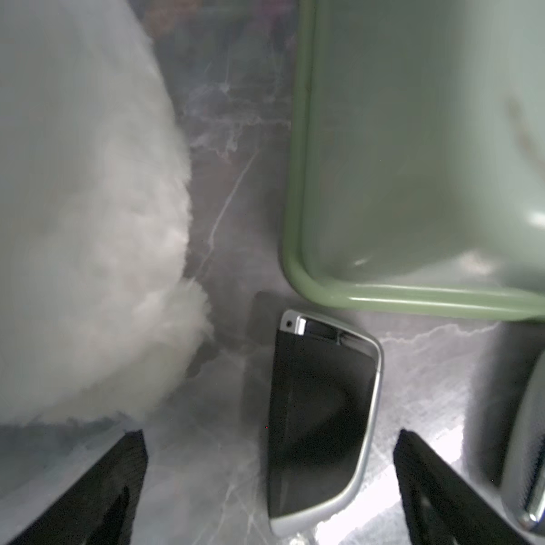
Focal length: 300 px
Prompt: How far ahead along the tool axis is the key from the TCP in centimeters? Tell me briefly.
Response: Around 1.2 cm forward.

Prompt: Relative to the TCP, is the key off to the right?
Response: yes

